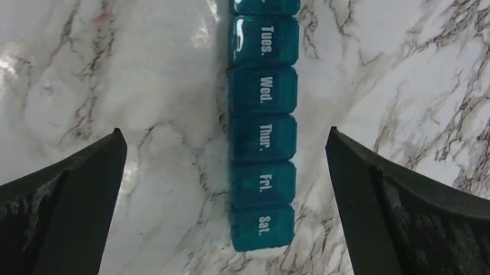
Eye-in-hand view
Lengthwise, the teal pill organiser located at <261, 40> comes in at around 0.040 m.
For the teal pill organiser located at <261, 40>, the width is 0.027 m.
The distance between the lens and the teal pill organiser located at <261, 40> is 0.201 m.
